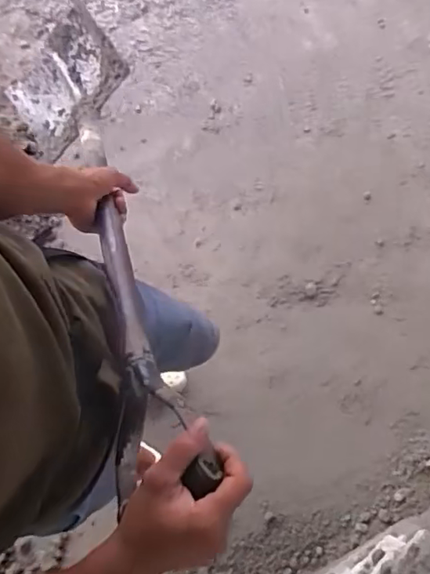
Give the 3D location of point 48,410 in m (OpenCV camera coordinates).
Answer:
(-0.133, 0.099, 0.432)

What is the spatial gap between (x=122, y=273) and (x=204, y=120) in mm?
1376

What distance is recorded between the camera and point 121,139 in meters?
1.94

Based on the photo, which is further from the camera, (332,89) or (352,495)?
(332,89)

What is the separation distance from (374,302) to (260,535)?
0.74 m

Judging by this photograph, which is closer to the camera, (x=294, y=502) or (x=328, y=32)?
(x=294, y=502)

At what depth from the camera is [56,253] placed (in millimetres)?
594

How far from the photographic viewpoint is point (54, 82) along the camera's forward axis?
43.45 inches

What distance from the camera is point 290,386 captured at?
157.4cm

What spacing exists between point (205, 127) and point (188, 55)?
0.35 meters

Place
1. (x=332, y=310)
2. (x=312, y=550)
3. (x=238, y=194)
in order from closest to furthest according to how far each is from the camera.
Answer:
1. (x=312, y=550)
2. (x=332, y=310)
3. (x=238, y=194)

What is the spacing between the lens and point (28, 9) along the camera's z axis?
2286 mm

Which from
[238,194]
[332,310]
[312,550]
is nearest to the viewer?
[312,550]

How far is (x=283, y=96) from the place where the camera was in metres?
1.94

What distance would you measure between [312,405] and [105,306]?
1059 mm

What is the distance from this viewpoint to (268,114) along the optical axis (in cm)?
191.1

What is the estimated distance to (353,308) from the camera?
1.62m

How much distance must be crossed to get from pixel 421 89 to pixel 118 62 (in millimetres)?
1298

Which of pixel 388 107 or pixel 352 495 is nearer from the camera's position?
pixel 352 495

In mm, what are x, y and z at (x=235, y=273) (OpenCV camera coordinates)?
(63, -42, 1697)

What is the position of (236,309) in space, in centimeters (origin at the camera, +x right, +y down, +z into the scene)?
(6.7, 6.9, 166.1)

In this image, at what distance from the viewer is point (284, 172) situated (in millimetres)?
1815

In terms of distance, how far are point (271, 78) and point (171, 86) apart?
360 mm
